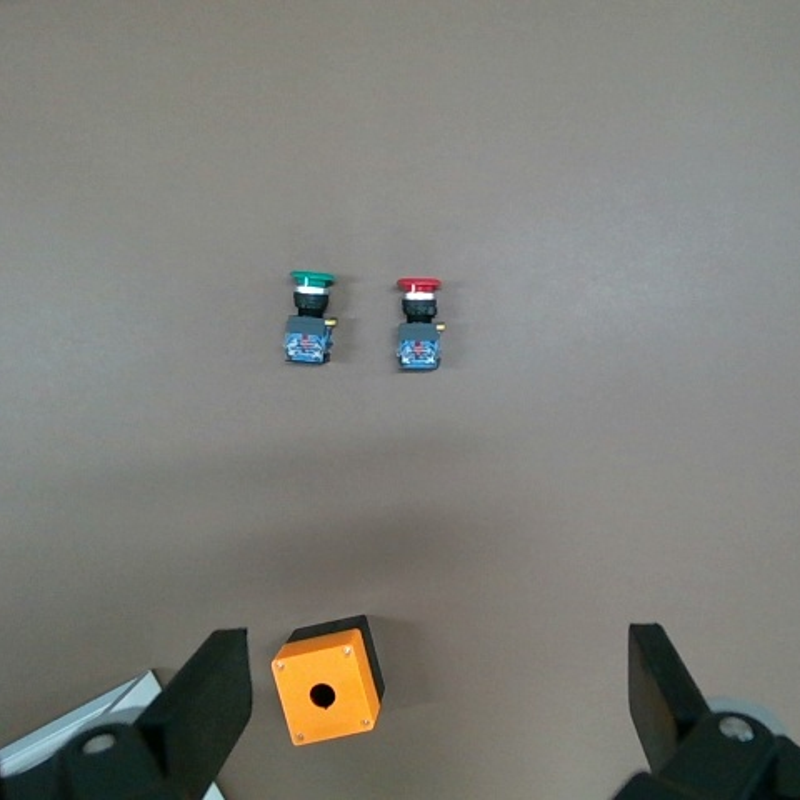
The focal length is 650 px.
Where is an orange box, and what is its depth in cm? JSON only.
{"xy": [329, 675], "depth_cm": 54.3}
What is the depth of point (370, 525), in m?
0.594
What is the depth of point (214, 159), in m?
0.567
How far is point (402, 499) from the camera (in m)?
0.592
